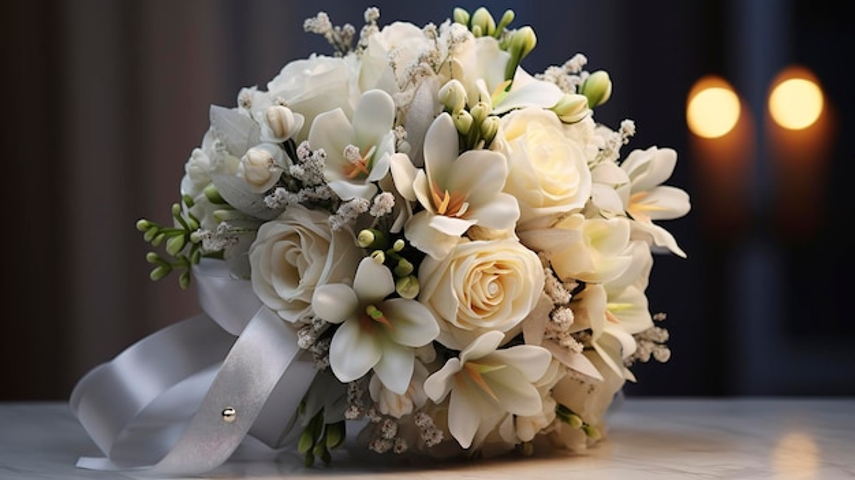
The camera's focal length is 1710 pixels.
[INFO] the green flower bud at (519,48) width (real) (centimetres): 1.2
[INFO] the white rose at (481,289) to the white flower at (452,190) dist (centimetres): 5.0
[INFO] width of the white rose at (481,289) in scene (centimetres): 5.7
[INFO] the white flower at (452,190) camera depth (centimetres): 82.3
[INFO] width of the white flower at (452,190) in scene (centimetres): 5.6
